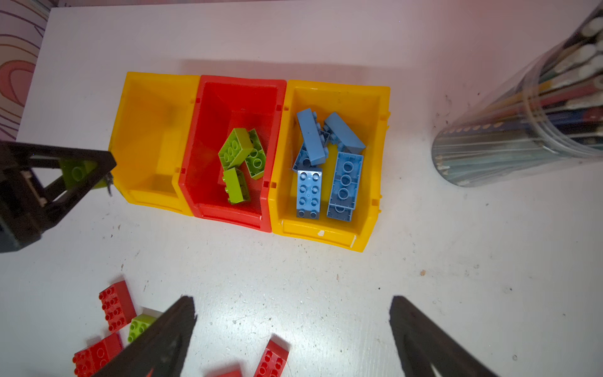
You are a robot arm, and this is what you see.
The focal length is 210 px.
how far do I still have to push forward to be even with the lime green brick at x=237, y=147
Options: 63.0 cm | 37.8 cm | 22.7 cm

22.7 cm

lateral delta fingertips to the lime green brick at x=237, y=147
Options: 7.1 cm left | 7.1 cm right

7.1 cm left

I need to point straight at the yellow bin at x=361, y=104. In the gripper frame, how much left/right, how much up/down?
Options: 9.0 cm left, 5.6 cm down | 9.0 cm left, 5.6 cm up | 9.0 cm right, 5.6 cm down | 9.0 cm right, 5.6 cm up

9.0 cm right, 5.6 cm up

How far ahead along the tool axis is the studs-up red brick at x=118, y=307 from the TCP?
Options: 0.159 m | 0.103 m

0.159 m

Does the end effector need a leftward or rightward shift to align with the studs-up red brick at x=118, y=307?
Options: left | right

left

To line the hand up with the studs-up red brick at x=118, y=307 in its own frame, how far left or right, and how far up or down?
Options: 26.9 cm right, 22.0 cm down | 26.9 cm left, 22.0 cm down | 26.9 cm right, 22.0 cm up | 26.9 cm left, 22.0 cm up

26.9 cm left, 22.0 cm down

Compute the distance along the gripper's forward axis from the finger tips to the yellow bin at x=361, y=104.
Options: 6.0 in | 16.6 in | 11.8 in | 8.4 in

8.4 in

